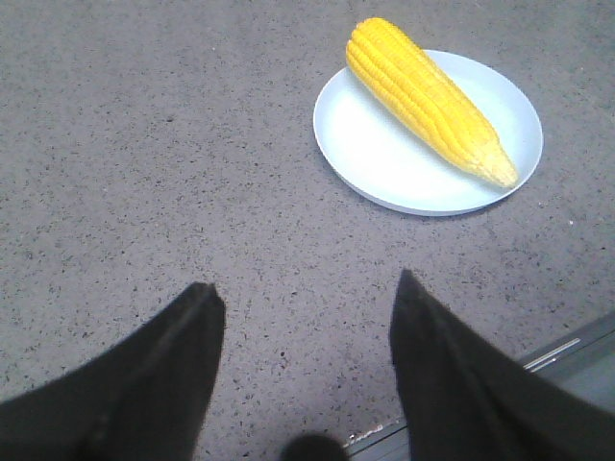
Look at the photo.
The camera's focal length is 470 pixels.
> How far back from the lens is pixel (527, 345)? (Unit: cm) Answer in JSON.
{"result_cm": 30}
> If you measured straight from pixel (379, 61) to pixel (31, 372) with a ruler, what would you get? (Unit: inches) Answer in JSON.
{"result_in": 13}
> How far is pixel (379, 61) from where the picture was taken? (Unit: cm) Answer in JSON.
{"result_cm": 38}
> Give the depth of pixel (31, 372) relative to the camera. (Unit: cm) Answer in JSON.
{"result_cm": 29}
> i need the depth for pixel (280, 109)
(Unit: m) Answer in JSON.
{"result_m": 0.42}
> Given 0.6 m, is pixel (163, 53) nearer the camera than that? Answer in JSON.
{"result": true}
